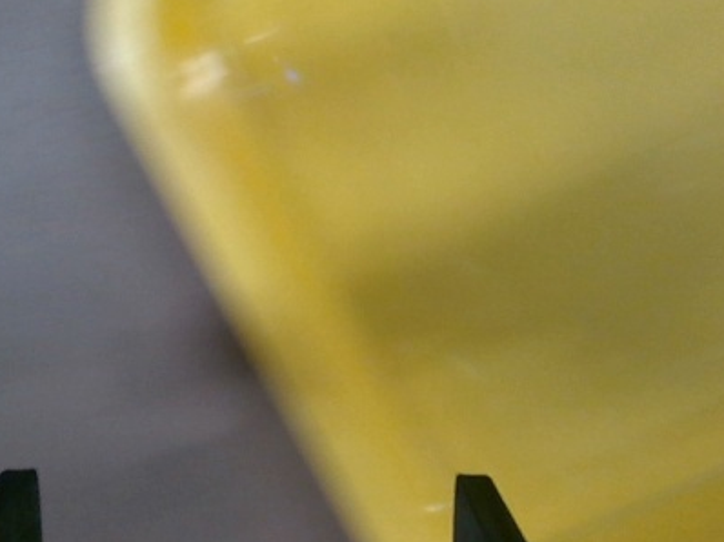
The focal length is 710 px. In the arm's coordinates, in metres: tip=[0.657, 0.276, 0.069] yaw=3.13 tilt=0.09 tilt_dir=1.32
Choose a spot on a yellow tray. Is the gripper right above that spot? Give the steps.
Yellow tray: pixel (492, 86)
Spot straight below the gripper: (271, 368)
Offset right in the picture ≈ 0.068 m
Offset up in the picture ≈ 0.092 m
Picture right, in the arm's axes = (cos(yaw), sin(yaw)) = (cos(3.13), sin(3.13)) = (-1.000, 0.012)
Picture up, in the arm's axes = (-sin(yaw), cos(yaw)) = (-0.012, -1.000)
Move = offset right × picture right + offset up × picture up = 0.068 × (-1.000, 0.012) + 0.092 × (-0.012, -1.000) = (-0.069, -0.091) m
Target = tip + move = (0.657, 0.276) + (-0.069, -0.091) = (0.588, 0.185) m
Distance to move = √((-0.069)² + (-0.091)²) = 0.114 m
Lined up (within 0.02 m)? 0.114 ≥ 0.02, so no
